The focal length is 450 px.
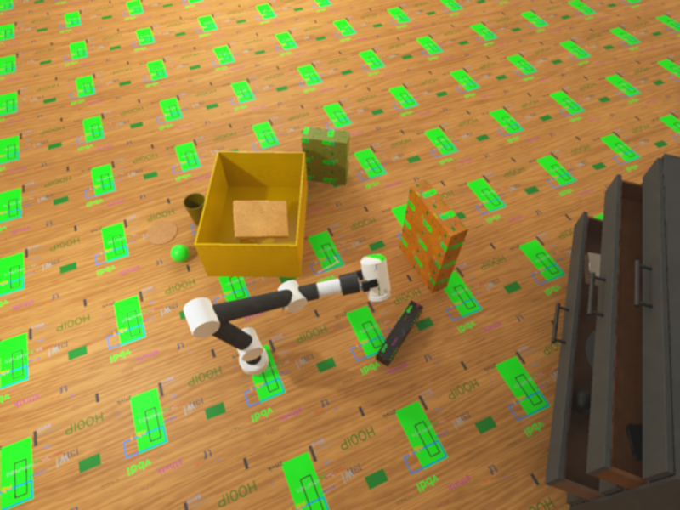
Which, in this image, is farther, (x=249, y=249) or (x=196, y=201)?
(x=196, y=201)

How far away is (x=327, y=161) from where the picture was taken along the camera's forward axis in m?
1.609

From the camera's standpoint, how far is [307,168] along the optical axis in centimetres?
165.6

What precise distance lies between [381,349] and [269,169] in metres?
0.758

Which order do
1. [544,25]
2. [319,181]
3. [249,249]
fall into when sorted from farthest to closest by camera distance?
[544,25], [319,181], [249,249]

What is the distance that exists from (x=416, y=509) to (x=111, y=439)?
30.89 inches

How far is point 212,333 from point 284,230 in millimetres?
511

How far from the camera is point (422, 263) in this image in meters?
1.401

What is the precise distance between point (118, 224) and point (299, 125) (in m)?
0.809

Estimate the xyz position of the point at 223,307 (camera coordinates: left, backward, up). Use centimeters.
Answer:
(26.3, -102.4, -11.8)

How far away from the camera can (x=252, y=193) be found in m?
1.664

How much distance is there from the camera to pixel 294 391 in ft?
4.069

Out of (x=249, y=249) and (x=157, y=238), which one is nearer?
(x=249, y=249)

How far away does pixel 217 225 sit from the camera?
154.1cm

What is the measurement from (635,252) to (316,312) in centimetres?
89.2

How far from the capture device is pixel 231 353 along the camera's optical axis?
1.304 m

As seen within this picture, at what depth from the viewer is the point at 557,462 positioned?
995 mm

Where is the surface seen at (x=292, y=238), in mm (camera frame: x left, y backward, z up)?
(161, -1543, 57)

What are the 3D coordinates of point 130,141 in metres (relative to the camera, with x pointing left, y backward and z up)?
(0.848, -1.830, 0.459)

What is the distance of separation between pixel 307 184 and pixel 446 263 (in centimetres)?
63.2

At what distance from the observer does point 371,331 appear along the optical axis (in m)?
1.345

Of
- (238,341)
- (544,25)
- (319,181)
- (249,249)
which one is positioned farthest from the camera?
(544,25)
